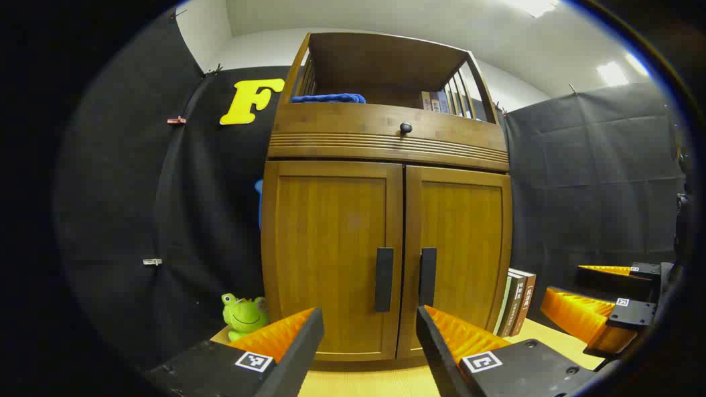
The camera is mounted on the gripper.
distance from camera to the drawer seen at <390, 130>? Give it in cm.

Around 43.7 centimetres.

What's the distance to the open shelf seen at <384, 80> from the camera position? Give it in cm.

Around 80.8 centimetres.

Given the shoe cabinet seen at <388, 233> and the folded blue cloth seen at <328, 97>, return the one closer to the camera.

The shoe cabinet.

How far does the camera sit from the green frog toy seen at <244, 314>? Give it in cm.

Around 45.0 centimetres.

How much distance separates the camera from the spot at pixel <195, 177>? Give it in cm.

Around 76.7 centimetres.

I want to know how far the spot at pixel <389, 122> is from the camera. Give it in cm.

Around 44.0 centimetres.

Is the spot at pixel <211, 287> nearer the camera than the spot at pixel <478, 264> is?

No.

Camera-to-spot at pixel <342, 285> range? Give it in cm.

Around 39.8 centimetres.

